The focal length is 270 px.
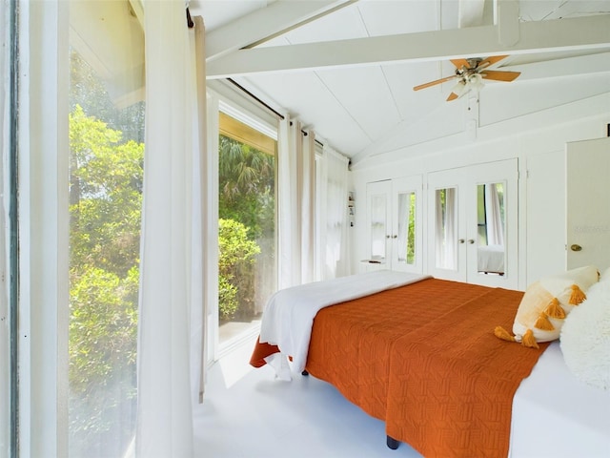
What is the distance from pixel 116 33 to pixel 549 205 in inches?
144

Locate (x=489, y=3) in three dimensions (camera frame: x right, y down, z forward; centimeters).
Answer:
(143, -175, 213)

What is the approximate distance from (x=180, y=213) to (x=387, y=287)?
5.16 feet

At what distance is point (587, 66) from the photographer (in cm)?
257

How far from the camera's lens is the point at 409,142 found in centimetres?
382

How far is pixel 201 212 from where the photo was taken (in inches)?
63.4

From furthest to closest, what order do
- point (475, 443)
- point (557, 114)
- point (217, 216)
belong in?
1. point (557, 114)
2. point (217, 216)
3. point (475, 443)

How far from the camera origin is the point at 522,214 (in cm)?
294

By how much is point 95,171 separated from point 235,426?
4.84 ft

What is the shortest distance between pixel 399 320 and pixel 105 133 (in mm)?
1470

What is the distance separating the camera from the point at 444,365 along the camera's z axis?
3.40ft

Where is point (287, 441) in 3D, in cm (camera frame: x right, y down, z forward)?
(-9, 109, 141)

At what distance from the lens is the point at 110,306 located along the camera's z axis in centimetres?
84

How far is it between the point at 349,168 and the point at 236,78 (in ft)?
8.90

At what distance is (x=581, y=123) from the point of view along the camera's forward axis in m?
2.62

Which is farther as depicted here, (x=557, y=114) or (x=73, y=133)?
(x=557, y=114)

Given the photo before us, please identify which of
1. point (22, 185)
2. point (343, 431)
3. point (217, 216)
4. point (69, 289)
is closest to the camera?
point (22, 185)

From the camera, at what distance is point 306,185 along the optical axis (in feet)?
10.6

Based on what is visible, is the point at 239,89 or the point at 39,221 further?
the point at 239,89

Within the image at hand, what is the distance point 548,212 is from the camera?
9.14 ft

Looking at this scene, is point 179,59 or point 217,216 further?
point 217,216

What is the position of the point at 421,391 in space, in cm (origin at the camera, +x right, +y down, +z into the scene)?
(46, 65, 109)

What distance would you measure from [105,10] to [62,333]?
0.93m
